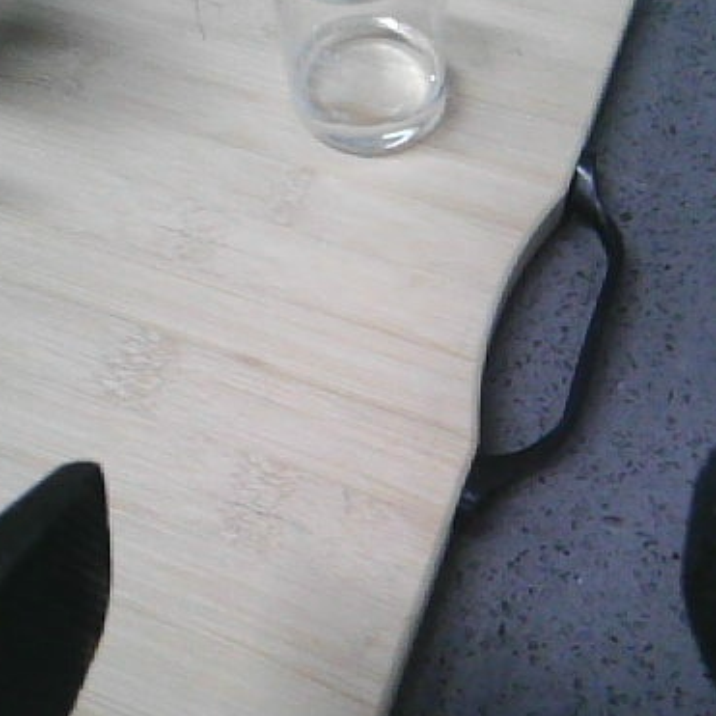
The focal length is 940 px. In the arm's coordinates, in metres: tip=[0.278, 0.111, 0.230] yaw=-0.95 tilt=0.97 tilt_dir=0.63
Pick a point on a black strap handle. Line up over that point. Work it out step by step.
Black strap handle: pixel (495, 471)
Spot straight below the gripper: (434, 701)
Gap right in the picture ≈ 0.016 m
Gap up in the picture ≈ 0.046 m
Picture right, in the arm's axes = (cos(yaw), sin(yaw)) = (cos(-0.95), sin(-0.95)) = (0.582, -0.813)
Picture up, in the arm's axes = (-sin(yaw), cos(yaw)) = (0.813, 0.582)
Move = gap right × picture right + gap up × picture up = 0.016 × (0.582, -0.813) + 0.046 × (0.813, 0.582) = (0.047, 0.014) m
Target = tip + move = (0.278, 0.111) + (0.047, 0.014) = (0.325, 0.125) m
Length of the move = √(0.047² + 0.014²) = 0.049 m
Lined up already (within 0.02 m)? 0.049 ≥ 0.02, so no
